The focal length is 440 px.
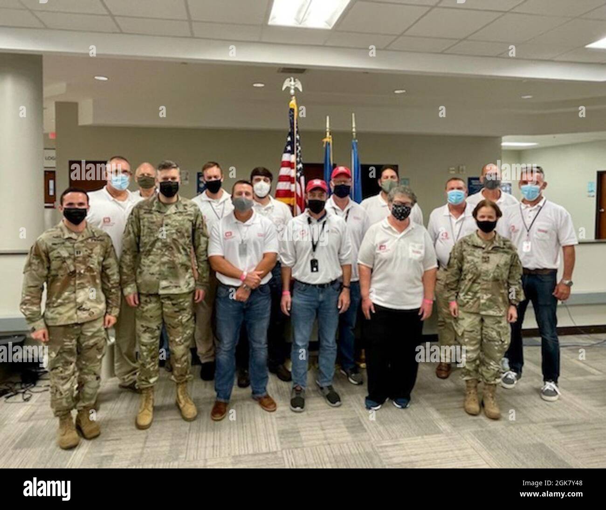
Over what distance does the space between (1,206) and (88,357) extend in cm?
254

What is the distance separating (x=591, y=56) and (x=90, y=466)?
5.73 m

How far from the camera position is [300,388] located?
3.19m

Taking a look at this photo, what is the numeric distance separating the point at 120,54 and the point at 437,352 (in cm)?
408

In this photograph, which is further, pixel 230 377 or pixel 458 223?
pixel 458 223

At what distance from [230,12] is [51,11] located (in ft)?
4.69

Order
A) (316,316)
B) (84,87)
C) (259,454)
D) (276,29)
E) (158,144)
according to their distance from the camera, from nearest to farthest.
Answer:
(259,454)
(316,316)
(276,29)
(84,87)
(158,144)

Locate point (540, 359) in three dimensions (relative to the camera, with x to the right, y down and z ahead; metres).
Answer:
(2.28, 1.00, 4.22)

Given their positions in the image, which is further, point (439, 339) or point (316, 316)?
point (439, 339)

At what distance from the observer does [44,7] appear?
3.47 metres

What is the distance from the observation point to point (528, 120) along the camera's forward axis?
8.37m

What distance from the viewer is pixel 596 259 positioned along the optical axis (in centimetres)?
504

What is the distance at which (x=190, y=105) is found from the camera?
24.2 feet

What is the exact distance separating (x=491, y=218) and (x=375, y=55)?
2.41 m

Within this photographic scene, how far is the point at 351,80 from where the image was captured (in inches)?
242

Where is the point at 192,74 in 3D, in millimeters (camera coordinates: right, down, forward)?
(-1442, -2353, 5773)

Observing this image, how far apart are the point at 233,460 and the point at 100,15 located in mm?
3552

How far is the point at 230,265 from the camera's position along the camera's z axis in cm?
290

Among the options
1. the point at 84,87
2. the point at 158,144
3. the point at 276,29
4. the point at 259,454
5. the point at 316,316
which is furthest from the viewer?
the point at 158,144

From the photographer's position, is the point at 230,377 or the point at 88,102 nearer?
the point at 230,377

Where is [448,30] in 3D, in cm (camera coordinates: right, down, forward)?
(129, -200, 393)

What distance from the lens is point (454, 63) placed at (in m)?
4.62

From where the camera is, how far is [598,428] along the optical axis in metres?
2.90
